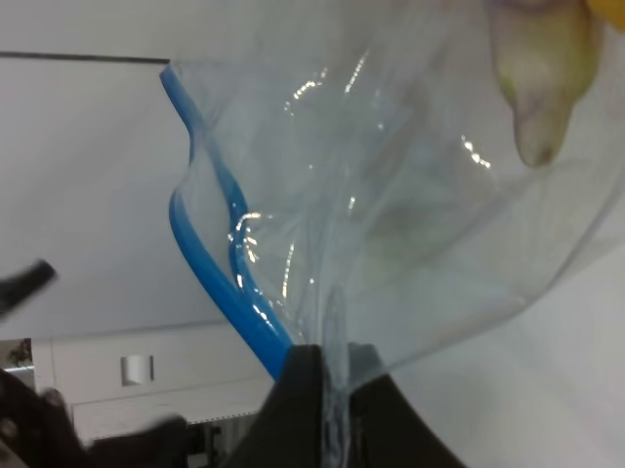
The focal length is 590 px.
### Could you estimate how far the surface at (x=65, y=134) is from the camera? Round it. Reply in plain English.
The depth is 0.58 m.

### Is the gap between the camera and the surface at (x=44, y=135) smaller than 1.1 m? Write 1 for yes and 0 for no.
1

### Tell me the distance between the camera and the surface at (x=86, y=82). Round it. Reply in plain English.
Approximately 0.55 m.

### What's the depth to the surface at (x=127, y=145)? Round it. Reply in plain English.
That's 0.60 m.

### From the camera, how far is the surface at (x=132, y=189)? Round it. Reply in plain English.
0.64 m from the camera.

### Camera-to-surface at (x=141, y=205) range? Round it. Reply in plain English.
Around 0.65 m.

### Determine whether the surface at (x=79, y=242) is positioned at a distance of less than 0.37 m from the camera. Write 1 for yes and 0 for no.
0

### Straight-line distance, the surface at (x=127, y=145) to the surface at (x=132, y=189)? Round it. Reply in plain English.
Somewhere around 0.05 m.

